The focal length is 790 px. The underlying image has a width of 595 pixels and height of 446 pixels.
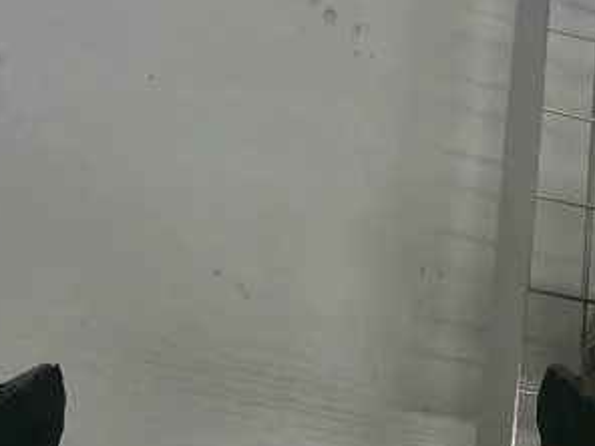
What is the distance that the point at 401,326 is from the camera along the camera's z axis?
12.66 inches

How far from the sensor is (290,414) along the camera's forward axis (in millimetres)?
302

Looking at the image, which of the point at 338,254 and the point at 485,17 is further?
the point at 485,17

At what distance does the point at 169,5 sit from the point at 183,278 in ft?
0.401

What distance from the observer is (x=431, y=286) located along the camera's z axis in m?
0.330

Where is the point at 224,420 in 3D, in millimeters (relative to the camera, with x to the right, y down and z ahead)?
(-28, 76, 297)

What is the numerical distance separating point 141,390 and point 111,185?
8.3 cm

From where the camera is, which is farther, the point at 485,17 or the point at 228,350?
the point at 485,17

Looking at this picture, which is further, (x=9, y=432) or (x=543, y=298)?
(x=543, y=298)

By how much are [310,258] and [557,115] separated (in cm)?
14.2

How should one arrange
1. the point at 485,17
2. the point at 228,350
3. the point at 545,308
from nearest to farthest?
the point at 228,350 < the point at 545,308 < the point at 485,17

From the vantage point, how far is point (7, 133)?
31.9 centimetres

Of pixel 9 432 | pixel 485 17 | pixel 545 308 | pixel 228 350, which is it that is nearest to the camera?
pixel 9 432

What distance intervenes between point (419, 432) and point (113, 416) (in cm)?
11.9

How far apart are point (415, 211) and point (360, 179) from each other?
0.027m

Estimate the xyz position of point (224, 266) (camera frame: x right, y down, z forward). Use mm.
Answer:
(-29, 18, 317)

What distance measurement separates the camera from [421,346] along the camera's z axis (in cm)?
32.0

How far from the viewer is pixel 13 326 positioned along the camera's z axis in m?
0.295

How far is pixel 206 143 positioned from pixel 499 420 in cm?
16.3

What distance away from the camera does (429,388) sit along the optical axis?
12.41 inches

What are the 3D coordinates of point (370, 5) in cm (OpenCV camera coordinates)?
(3.4, -10.0, 36.9)

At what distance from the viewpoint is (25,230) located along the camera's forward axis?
1.009 feet

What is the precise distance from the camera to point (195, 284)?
312mm
